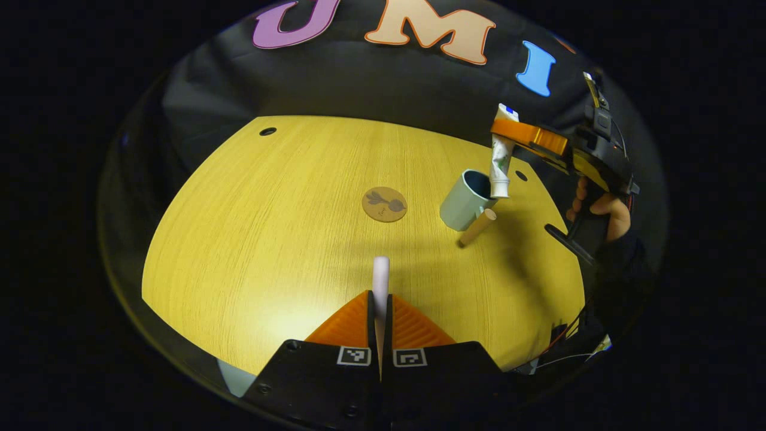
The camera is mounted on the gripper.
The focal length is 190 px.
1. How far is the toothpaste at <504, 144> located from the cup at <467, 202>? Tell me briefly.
roughly 12.7 cm
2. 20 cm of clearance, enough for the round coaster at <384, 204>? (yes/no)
Yes.
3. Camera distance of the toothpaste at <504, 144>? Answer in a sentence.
That's 21.2 cm.
